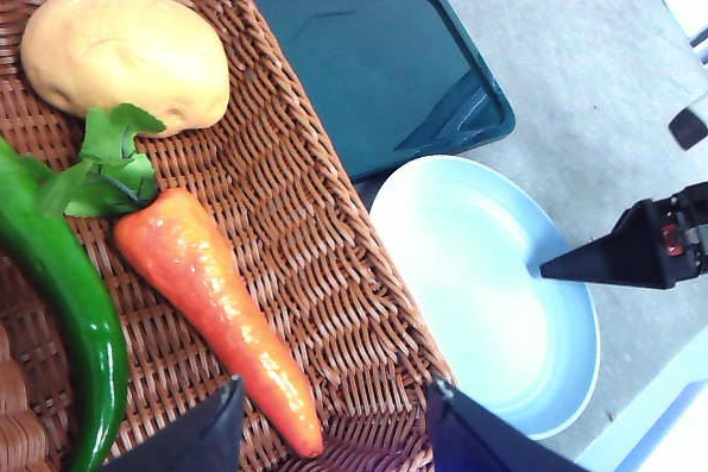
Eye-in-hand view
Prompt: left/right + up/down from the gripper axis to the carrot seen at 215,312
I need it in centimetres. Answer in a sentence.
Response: To center the carrot seen at 215,312 on the tool axis, the gripper moves 5.5 cm to the left and 2.5 cm down.

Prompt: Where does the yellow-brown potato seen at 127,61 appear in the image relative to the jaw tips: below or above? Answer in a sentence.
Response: The yellow-brown potato seen at 127,61 appears above the jaw tips in the image.

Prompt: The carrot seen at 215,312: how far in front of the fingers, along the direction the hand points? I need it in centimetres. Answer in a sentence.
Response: Moving straight along its axis, the tool tip reaches the level of the carrot seen at 215,312 after 10.9 cm.

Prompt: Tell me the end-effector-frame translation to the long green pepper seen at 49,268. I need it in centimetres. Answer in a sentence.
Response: In the tool frame, the long green pepper seen at 49,268 is offset from the fingertips by 11.5 cm to the left, 0.3 cm up and 9.0 cm forward.

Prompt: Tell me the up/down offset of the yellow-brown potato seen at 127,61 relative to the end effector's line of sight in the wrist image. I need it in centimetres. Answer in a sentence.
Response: In the gripper frame, the vertical correction needed to align with the yellow-brown potato seen at 127,61 is 8.1 cm up.

